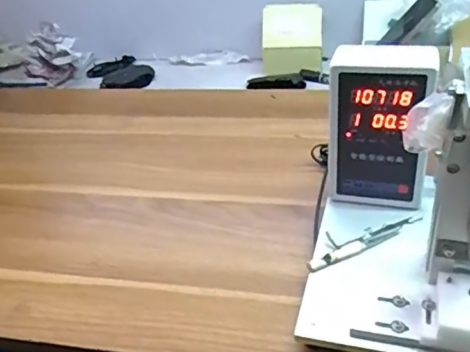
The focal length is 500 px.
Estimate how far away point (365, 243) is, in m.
0.55
